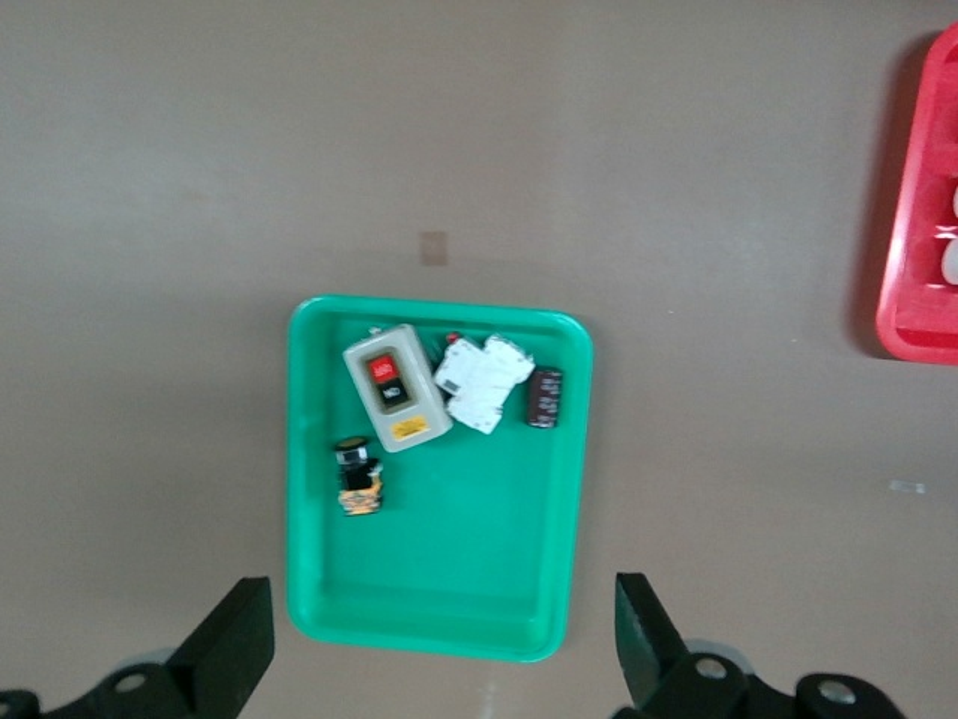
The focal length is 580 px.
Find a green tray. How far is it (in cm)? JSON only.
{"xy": [460, 569], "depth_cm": 56.0}
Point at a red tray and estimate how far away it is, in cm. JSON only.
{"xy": [916, 321], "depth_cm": 48.6}
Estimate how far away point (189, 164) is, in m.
0.513
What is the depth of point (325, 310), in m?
0.502
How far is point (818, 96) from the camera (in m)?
0.465
